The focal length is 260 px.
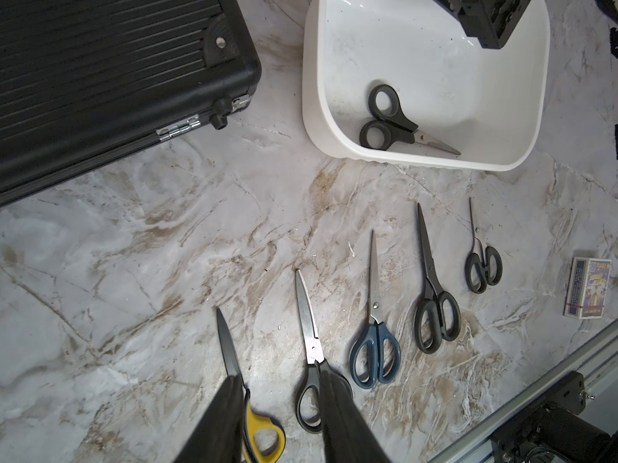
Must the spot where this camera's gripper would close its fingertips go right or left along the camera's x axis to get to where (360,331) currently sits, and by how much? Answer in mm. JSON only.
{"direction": "right", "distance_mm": 67}

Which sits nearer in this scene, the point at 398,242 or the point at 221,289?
the point at 221,289

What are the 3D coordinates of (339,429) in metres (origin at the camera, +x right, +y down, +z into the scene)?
(0.008, 0.048, 0.067)

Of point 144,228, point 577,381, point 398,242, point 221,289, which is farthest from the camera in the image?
point 577,381

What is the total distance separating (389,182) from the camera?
0.983 feet

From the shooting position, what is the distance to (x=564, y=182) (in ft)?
1.372

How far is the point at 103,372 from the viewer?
20.2 centimetres

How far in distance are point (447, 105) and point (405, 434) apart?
382mm

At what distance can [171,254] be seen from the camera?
0.712 feet

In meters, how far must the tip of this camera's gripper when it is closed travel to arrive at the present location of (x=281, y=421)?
0.223

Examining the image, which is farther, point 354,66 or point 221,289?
point 354,66

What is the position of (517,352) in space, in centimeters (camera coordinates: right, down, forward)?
(30.3, 16.7, 40.9)

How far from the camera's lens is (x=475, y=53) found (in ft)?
1.072

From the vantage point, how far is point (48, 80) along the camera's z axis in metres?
0.133

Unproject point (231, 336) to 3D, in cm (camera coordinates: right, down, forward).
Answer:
(-7.5, 9.5, 24.3)

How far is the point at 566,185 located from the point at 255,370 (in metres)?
0.498

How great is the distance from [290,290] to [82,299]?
0.180 meters

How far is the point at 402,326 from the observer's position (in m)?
0.322

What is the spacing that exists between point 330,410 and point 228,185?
0.644ft

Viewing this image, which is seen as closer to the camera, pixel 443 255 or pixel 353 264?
pixel 353 264

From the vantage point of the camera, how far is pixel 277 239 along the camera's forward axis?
25.4 centimetres

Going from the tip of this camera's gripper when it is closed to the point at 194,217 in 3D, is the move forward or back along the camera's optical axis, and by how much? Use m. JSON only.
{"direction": "forward", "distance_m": 0.129}

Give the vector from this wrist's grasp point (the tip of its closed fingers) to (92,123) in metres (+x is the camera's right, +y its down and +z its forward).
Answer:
(-0.119, -0.113, 0.050)

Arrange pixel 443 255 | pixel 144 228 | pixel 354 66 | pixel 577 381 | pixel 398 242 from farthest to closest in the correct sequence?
pixel 577 381 → pixel 443 255 → pixel 398 242 → pixel 354 66 → pixel 144 228

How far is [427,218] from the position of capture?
0.325 meters

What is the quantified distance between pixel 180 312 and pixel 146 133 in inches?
5.61

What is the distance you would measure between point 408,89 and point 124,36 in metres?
0.268
